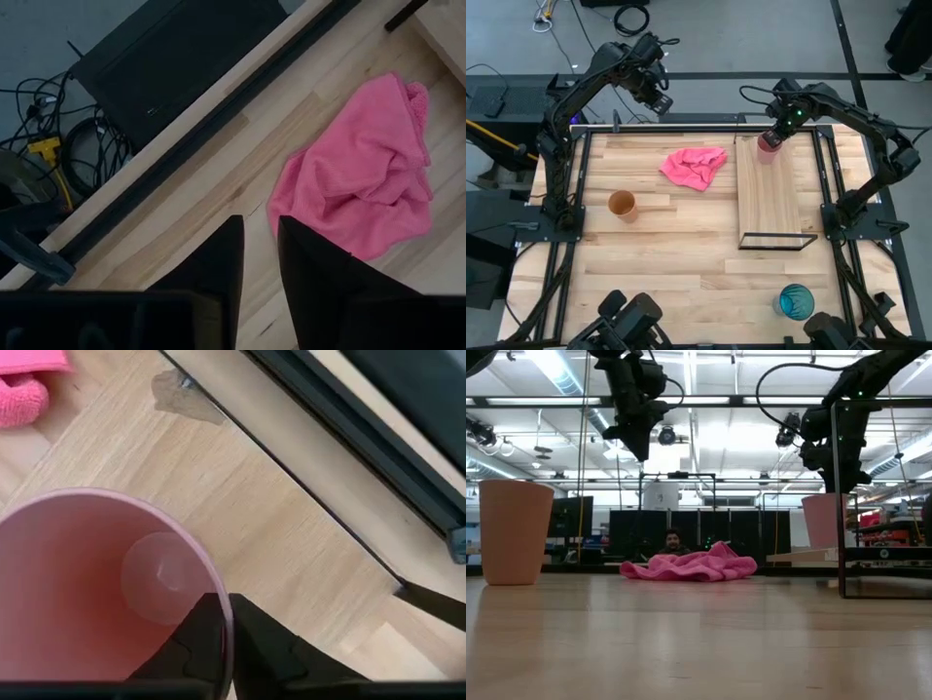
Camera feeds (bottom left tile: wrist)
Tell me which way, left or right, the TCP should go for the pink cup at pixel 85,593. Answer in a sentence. To line up with the pink cup at pixel 85,593, the gripper must shift left.
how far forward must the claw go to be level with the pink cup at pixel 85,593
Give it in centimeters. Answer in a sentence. In the pointing direction, the distance still to close between the jaws and the pink cup at pixel 85,593 is 4.3cm.
